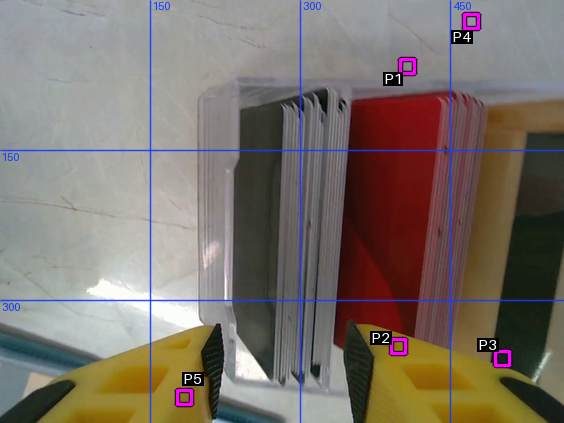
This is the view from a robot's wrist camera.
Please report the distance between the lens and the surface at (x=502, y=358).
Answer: 107 mm
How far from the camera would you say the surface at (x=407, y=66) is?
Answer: 148 mm
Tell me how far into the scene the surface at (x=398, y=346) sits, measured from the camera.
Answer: 75 mm
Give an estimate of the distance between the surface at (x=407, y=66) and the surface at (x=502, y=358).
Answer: 117 mm
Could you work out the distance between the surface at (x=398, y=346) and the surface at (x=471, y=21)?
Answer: 143 mm
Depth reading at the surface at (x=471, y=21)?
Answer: 146 mm
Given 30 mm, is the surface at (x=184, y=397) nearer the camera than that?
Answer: no
